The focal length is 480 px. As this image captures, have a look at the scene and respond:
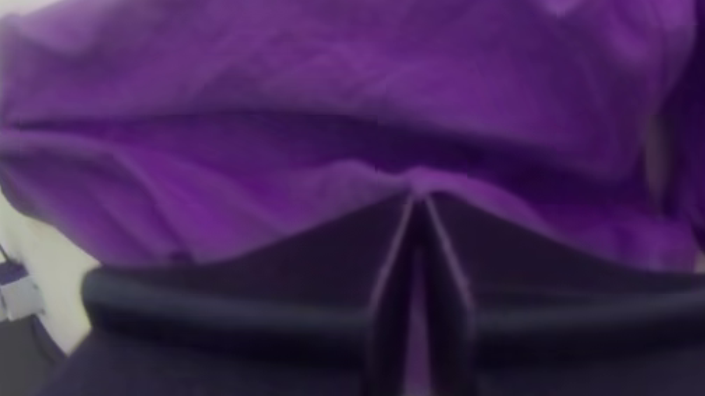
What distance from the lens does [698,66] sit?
11.7 centimetres

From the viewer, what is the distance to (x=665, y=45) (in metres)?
0.093

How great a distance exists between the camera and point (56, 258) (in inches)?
18.99

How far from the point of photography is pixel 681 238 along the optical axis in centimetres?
13.9

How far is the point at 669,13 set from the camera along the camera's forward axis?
3.53 inches
